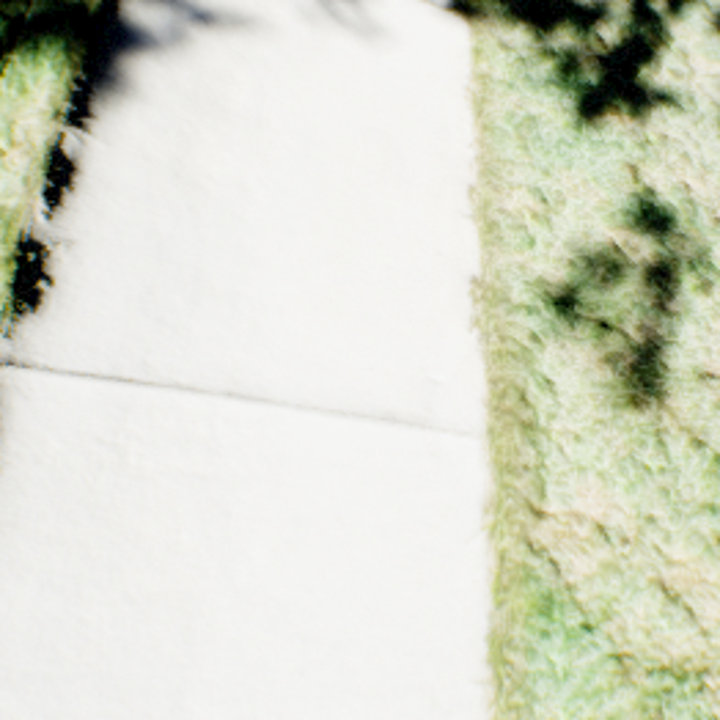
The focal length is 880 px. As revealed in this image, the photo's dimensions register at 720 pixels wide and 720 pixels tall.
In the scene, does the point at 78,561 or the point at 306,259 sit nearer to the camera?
the point at 78,561

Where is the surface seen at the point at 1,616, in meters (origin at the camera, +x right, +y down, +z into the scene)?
(-0.64, 0.47, 1.86)

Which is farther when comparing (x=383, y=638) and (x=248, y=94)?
(x=248, y=94)

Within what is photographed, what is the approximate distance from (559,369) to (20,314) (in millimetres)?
1420

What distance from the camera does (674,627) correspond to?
2308 mm

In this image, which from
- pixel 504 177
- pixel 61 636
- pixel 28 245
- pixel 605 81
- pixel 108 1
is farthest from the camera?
pixel 605 81

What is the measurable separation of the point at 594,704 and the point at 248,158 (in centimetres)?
172

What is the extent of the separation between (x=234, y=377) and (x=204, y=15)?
125cm

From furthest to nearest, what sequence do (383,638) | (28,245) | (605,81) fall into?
(605,81) → (28,245) → (383,638)

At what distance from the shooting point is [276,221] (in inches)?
98.6

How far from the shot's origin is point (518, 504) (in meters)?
2.33

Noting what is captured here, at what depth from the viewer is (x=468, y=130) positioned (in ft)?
9.73

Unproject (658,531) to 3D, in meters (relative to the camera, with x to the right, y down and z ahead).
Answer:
(0.85, 0.48, 2.44)

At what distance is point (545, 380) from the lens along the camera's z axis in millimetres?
2553

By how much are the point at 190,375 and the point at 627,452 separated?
1245mm

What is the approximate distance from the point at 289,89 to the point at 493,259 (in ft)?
2.71

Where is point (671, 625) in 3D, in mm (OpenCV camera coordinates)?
(842, 705, 2309)

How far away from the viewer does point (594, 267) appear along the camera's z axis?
285cm

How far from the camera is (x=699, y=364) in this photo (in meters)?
2.81

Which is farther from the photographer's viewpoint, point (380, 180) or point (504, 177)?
point (504, 177)

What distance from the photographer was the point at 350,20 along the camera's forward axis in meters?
3.02

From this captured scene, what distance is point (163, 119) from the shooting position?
2537mm

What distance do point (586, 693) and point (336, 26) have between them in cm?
221
